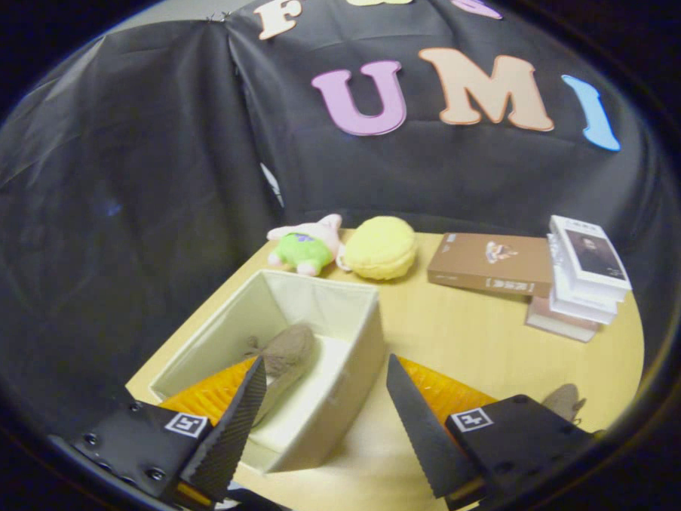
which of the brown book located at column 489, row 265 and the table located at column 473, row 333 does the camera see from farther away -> The brown book
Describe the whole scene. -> A two-fingered gripper reaches over a light wooden table holding an open bin with a shoe in it, plush toys and a group of books. Another shoe is partly visible near the right finger. Behind the table hangs a black cloth backdrop decorated with large colourful letters.
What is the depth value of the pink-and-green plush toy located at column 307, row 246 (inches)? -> 22.7 inches
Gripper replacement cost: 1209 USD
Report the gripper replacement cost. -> 1209 USD
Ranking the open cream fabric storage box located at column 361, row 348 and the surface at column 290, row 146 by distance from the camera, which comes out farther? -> The surface at column 290, row 146
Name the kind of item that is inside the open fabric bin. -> A shoe
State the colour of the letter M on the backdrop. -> The letter M is a peachy orange.
